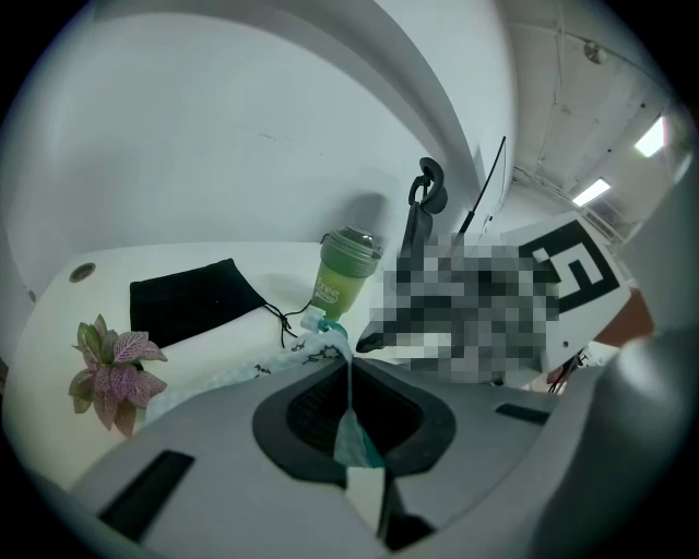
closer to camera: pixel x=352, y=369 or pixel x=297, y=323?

pixel x=352, y=369

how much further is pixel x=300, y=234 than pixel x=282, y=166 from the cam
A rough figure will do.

173 millimetres

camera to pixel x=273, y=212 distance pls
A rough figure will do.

464 millimetres

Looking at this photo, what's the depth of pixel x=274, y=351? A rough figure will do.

193 millimetres

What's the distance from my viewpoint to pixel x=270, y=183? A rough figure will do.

408 millimetres

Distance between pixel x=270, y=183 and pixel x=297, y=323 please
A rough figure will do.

406 millimetres

